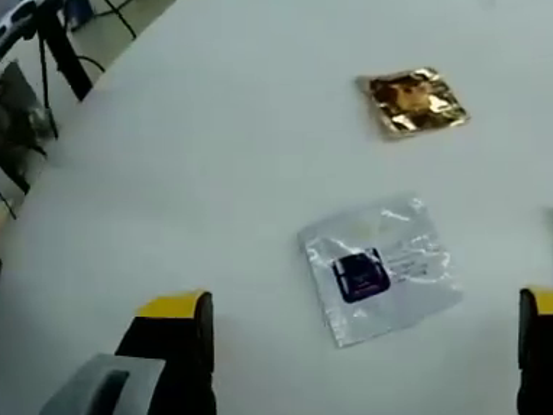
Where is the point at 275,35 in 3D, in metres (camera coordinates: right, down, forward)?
(-0.008, -0.157, 0.253)

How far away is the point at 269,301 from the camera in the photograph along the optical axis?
0.141 m

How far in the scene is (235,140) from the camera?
19.4cm

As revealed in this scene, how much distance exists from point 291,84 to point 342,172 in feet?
0.288

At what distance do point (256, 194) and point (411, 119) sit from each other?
10.7cm

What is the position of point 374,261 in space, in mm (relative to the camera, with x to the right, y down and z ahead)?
(45, 26, 140)

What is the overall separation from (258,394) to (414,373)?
6.9 cm

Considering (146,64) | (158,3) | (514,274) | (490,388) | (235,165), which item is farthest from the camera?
(158,3)

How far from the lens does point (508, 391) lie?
9.2 centimetres

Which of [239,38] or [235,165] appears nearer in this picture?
[235,165]

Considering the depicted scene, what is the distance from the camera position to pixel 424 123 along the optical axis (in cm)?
17.1

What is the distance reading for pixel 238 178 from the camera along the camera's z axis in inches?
7.07

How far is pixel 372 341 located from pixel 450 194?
8.8cm

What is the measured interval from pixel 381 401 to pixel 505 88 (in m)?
0.230

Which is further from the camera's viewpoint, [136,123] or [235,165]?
[136,123]

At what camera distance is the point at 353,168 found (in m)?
0.167

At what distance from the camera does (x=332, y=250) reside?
14.7 centimetres

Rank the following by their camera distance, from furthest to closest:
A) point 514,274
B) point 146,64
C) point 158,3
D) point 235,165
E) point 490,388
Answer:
1. point 158,3
2. point 146,64
3. point 235,165
4. point 514,274
5. point 490,388

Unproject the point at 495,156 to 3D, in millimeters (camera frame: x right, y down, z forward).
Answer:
(131, -28, 149)

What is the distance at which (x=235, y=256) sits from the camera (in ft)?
0.513

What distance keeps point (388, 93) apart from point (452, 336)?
0.159 m

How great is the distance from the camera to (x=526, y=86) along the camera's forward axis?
0.170 meters

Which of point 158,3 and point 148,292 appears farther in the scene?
point 158,3
